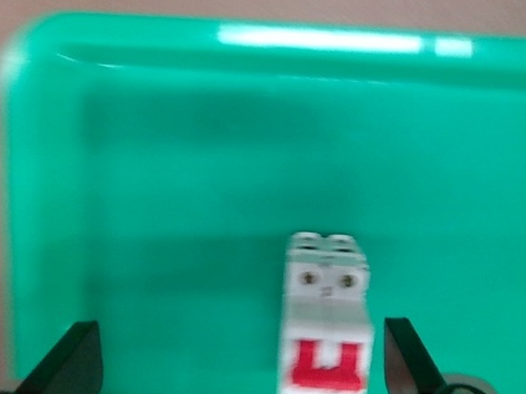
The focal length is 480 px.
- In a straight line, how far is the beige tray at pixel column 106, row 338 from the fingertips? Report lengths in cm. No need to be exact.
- I can't spot any beige tray.
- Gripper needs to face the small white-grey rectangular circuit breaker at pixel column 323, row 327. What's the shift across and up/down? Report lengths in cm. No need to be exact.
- 3 centimetres right; 2 centimetres down
